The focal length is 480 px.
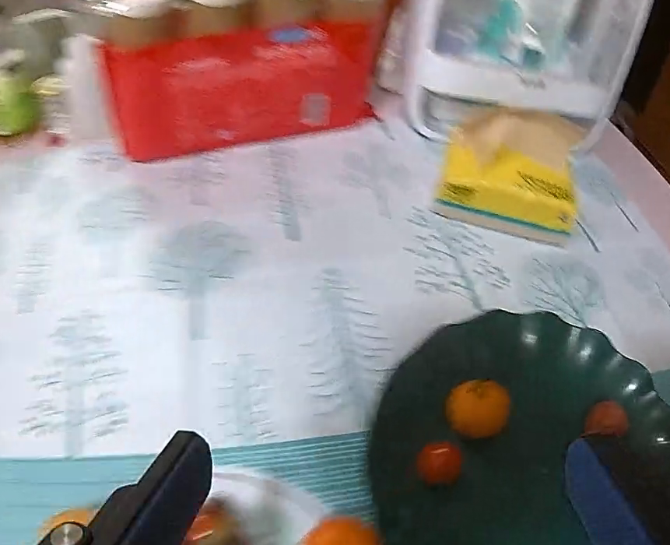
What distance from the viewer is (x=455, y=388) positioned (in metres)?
0.296

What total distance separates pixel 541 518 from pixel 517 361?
0.118m

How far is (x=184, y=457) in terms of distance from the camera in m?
0.097

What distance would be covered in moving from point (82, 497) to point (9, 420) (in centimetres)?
9.1

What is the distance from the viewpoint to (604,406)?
0.930ft

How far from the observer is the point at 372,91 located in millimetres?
611

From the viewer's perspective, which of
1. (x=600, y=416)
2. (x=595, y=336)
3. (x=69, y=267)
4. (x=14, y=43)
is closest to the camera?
(x=600, y=416)

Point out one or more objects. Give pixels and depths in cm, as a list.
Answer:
- red box (239, 89): 44.5 cm
- tablecloth (91, 287): 37.1 cm

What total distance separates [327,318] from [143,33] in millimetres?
300

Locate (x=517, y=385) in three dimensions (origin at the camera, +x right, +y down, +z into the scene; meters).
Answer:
(0.132, 0.081, 0.321)

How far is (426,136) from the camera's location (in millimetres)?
531

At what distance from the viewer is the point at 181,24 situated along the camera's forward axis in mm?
381

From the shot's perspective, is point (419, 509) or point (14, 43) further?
point (14, 43)

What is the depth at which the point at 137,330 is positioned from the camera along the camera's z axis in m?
0.346

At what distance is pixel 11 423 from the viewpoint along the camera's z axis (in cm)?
28.4

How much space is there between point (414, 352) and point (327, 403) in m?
0.069

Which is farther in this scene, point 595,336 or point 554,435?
point 595,336

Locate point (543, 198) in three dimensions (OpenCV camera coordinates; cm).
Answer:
(18.7, -7.0, 40.0)
